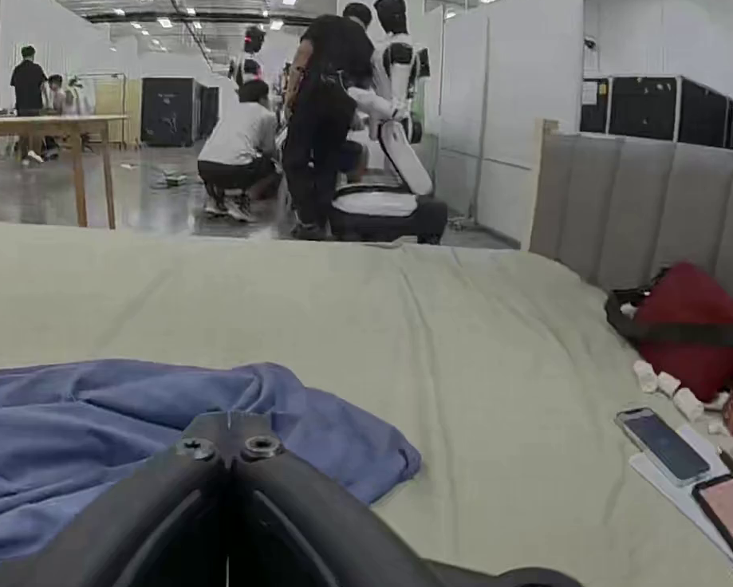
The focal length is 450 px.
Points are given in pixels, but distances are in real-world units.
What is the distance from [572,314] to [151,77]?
7.729 metres

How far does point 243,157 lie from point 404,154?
1.051 meters

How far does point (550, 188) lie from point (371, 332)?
0.769 m

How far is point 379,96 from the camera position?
7.694ft

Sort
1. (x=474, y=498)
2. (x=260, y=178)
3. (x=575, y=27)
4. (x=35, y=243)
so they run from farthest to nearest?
(x=260, y=178), (x=575, y=27), (x=35, y=243), (x=474, y=498)

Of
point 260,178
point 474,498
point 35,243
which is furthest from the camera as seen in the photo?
point 260,178

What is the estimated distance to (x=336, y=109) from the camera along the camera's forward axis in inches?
95.06

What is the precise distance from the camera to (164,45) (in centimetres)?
630.2

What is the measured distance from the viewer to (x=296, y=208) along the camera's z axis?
273.1cm

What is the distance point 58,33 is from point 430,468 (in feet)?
27.829

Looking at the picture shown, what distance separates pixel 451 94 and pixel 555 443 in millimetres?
3778

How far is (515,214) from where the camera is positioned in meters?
3.121

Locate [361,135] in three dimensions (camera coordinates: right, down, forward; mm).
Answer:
(-3, -1200, 3372)

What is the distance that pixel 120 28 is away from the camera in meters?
5.907

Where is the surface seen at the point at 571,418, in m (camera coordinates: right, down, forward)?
(0.263, 0.158, 0.538)

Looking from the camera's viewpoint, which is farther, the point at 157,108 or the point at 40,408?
the point at 157,108

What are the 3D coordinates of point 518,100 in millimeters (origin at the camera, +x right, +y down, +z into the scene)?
(1127, -1270, 2911)

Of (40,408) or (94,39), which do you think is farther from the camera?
(94,39)

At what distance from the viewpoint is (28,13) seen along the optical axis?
4.696 m

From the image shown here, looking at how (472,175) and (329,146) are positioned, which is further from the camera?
(472,175)

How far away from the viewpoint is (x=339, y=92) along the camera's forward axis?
7.601 ft

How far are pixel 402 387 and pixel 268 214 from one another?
297.7 centimetres

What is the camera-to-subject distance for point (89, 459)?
1.016 ft
